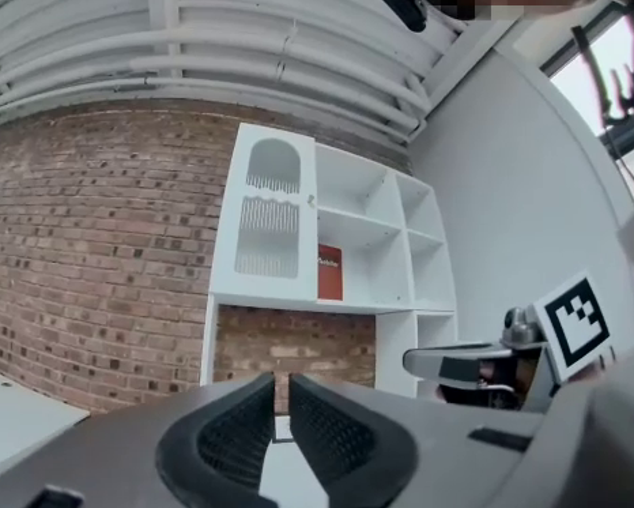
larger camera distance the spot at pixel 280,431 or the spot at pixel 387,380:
spot at pixel 387,380
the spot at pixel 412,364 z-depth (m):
0.19
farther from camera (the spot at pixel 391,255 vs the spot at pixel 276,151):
spot at pixel 391,255
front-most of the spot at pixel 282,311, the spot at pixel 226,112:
spot at pixel 282,311
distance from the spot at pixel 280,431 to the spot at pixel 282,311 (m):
0.48
